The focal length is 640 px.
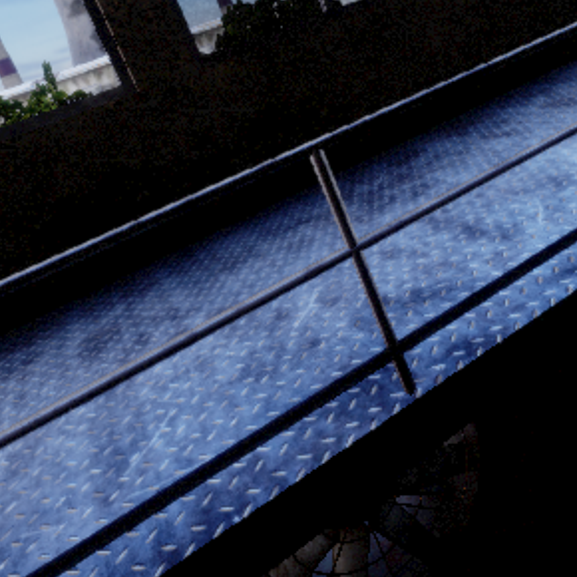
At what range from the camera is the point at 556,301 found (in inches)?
66.2

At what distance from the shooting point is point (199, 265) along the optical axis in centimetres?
340

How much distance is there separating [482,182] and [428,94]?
272 millimetres

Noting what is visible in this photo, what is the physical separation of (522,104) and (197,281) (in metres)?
2.29

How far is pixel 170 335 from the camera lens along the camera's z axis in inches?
106

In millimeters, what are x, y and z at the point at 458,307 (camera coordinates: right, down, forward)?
(439, 46, 1612)

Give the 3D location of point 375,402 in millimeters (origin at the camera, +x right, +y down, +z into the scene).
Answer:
(228, 274, 1659)

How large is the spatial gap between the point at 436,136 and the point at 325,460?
9.36ft

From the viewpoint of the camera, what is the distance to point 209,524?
155 cm

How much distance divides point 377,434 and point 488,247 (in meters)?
0.88

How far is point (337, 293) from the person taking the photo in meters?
2.36

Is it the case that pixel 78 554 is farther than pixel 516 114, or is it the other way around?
pixel 516 114

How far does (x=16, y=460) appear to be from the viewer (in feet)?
7.44

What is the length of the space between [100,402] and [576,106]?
275 centimetres

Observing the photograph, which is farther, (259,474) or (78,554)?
(259,474)

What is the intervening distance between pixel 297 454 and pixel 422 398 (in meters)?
0.32

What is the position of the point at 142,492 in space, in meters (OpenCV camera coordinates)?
(-0.34, 0.48, 1.79)

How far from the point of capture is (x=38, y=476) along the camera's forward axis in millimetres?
2107

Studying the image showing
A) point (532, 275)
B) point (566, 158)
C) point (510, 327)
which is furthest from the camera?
point (566, 158)

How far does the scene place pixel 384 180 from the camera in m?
3.47

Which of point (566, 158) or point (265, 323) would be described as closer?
point (265, 323)

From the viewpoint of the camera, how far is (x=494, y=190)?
2.62 meters

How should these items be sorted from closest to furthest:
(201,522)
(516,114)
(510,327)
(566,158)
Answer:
(201,522) < (510,327) < (566,158) < (516,114)
